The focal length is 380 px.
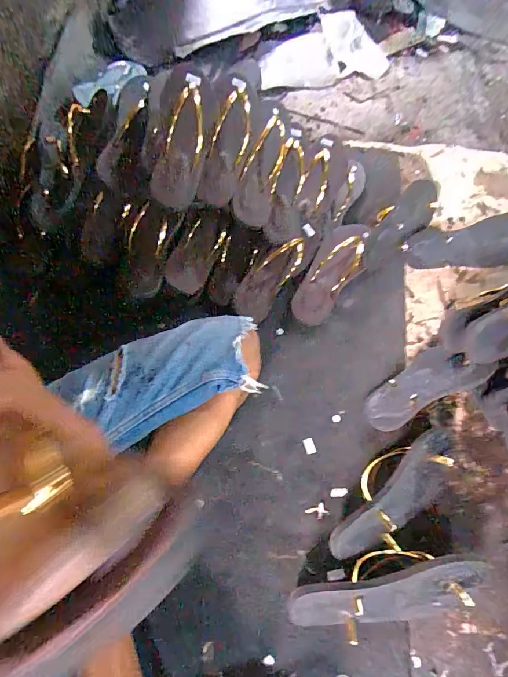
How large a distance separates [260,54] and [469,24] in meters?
0.691

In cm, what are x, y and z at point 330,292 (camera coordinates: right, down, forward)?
(14.2, -7.8, 74.9)

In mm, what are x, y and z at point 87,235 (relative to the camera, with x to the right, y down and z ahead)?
(-304, -177, 689)

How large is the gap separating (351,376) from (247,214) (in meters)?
0.349

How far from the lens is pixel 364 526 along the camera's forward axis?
1.616 ft

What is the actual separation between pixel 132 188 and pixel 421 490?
680 millimetres

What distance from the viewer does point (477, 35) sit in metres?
1.278

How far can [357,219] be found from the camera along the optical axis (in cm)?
84.7

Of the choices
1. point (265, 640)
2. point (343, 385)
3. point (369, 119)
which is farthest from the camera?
point (369, 119)

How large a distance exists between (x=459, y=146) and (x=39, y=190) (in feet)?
3.153

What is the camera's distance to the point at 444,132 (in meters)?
1.032

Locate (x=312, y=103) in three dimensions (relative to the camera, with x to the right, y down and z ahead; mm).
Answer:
(146, -600, 1095)

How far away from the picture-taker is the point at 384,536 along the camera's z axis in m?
0.513

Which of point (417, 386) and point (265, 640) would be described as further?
point (417, 386)

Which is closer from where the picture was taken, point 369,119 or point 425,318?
point 425,318

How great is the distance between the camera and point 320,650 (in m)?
0.450

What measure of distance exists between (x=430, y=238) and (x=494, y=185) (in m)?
0.296

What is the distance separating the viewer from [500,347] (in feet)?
2.017

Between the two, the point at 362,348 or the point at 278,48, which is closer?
the point at 362,348

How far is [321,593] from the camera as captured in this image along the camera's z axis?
1.439 ft

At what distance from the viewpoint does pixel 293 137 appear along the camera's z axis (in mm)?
776

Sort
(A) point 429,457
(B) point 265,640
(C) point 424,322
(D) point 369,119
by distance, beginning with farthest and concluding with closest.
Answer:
1. (D) point 369,119
2. (C) point 424,322
3. (A) point 429,457
4. (B) point 265,640

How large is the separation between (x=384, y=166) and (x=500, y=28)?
700mm
